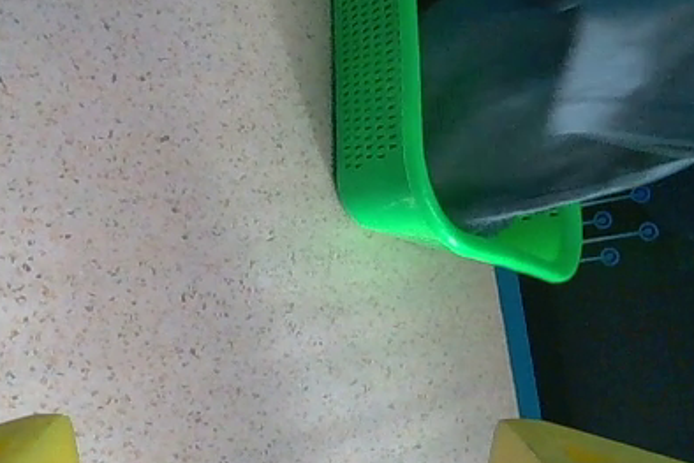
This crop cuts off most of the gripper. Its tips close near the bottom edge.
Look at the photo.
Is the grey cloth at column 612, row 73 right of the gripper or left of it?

Right

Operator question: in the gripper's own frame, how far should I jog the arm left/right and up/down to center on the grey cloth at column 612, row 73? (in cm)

Right 18.6cm; down 3.9cm

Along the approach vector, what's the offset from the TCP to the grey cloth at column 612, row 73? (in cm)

31.5cm

